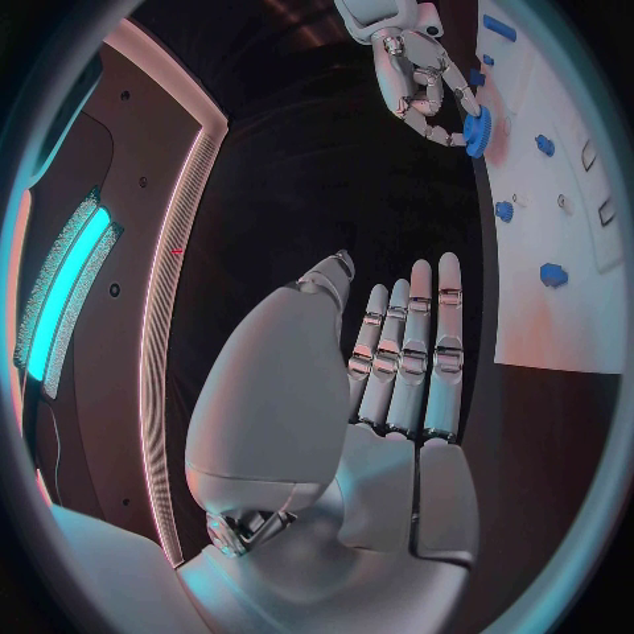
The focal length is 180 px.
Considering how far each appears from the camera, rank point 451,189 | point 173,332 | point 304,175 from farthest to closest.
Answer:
1. point 173,332
2. point 304,175
3. point 451,189

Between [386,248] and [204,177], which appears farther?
[204,177]

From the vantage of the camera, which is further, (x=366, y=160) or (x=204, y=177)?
(x=204, y=177)

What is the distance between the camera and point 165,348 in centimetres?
100.3

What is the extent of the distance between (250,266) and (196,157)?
4.113 feet

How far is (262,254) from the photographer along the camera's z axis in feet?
2.44

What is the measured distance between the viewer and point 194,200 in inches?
44.54

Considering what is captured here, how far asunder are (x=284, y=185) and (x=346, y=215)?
36.3 cm

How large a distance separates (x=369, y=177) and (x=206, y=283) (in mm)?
920

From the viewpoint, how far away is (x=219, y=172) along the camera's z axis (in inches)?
42.50

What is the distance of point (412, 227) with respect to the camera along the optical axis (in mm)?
528

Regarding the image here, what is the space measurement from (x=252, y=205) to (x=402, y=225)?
715mm

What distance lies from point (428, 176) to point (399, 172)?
0.384ft

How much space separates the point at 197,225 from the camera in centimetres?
107.8

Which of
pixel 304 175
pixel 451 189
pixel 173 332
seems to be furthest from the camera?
pixel 173 332

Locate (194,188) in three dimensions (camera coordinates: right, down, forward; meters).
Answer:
(-1.031, -0.854, 1.125)

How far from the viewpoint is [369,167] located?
0.59 metres

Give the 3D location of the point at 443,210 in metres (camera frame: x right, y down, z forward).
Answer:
(0.428, -0.298, 0.499)

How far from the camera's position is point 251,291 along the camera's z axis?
74.0cm

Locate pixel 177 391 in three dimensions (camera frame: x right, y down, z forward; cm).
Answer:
(-91.4, 38.1, 90.5)

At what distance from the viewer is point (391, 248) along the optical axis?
1.789 ft

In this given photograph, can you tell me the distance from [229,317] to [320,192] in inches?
23.57

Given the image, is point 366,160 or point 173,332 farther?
point 173,332
